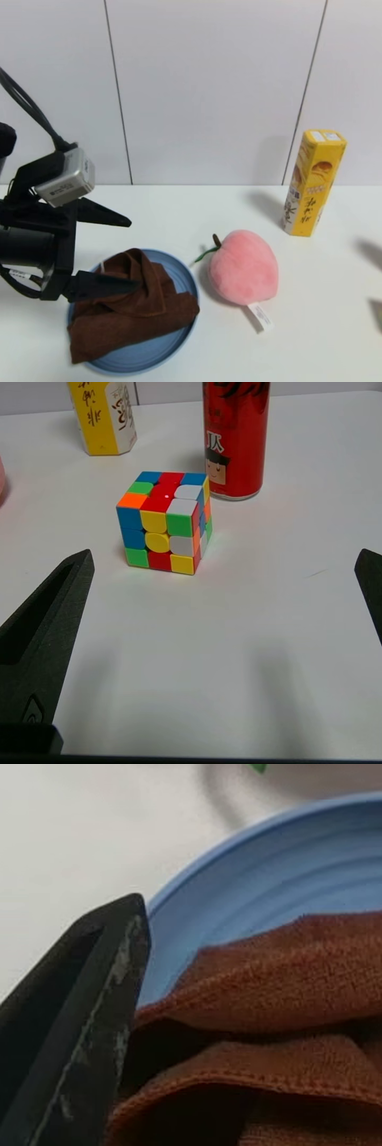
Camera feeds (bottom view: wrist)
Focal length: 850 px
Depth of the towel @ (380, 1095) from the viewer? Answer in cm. Roughly 21.0cm.
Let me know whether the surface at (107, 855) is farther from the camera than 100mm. Yes.
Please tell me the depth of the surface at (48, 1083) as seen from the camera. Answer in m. The surface at (48, 1083) sits about 0.091m away.
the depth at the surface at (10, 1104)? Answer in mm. Around 90mm.
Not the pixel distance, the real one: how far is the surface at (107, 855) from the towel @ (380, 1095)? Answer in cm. Close to 15.3cm.
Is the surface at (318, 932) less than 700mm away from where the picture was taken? Yes.
